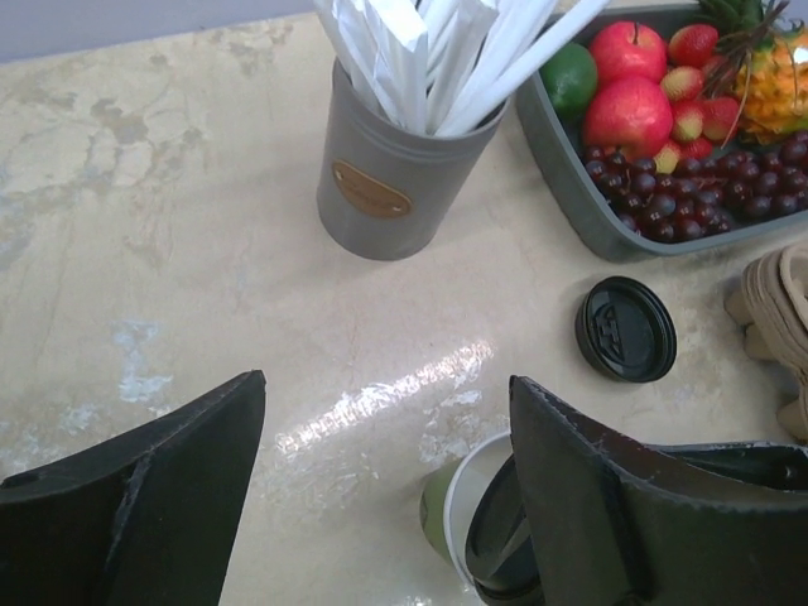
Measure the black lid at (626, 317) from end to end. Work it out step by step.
Real size ≈ 8.9 cm
Opposite edges: (626, 278), (626, 380)
Size in pixels = 380 − 278 = 102 px
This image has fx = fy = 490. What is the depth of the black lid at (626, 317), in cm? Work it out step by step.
Depth = focal length × real size / size in pixels = 490 × 8.9 / 102 = 42.8 cm
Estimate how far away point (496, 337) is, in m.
0.402
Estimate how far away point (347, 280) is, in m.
0.388
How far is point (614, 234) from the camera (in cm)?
39.8
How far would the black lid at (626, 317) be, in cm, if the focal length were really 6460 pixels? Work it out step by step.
Depth = focal length × real size / size in pixels = 6460 × 8.9 / 102 = 563.7 cm
